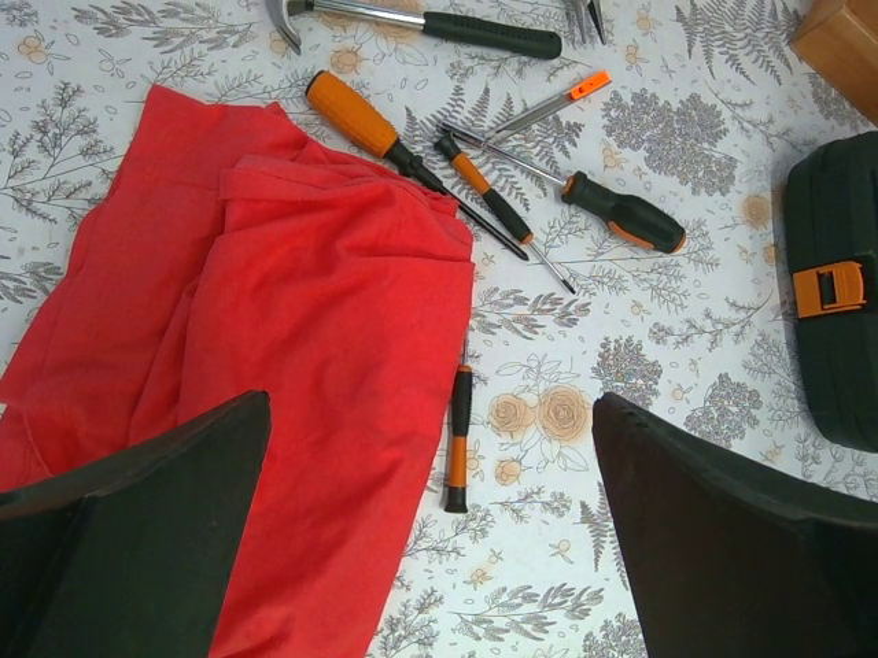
For a person facing the camera, which one is on their left, the orange latch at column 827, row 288 or the thin screwdriver at column 446, row 144?
Options: the orange latch | the thin screwdriver
Answer: the orange latch
With y measured downward from the top of the image, whose center has the lower y number, the small screwdriver at column 461, row 394 or the orange latch?
Options: the orange latch | the small screwdriver
Answer: the orange latch
If a finger tracing straight across the picture must touch the orange latch before the thicker screwdriver at column 334, row 99, does it start from the right or left?
Options: right | left
Answer: right
